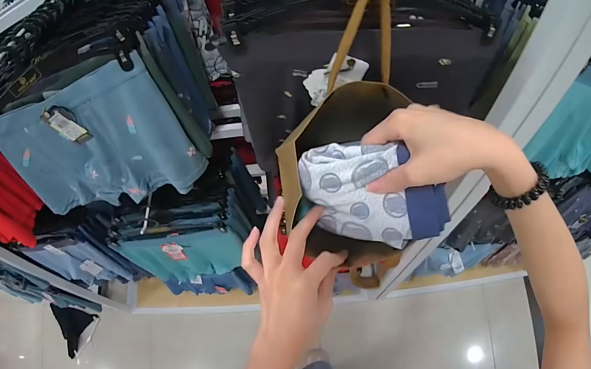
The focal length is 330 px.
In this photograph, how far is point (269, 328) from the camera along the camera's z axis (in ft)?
0.93

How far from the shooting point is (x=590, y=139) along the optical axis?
0.39 m

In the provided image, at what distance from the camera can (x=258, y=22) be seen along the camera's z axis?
283 mm

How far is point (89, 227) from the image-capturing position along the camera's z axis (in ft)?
2.16

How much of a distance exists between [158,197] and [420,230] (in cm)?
57.6

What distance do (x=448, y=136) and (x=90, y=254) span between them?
2.677ft

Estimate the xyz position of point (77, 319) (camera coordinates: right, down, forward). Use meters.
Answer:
(-1.170, 0.665, 1.317)

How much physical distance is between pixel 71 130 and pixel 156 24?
0.17m

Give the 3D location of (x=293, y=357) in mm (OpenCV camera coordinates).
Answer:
(-4, 164, 279)

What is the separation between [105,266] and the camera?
2.558ft

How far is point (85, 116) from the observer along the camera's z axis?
0.34 metres

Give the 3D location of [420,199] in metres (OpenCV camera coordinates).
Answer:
(0.106, 0.011, 0.264)

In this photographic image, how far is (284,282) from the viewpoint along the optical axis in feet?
0.90

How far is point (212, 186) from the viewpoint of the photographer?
67.2 cm

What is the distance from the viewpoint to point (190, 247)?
669 mm
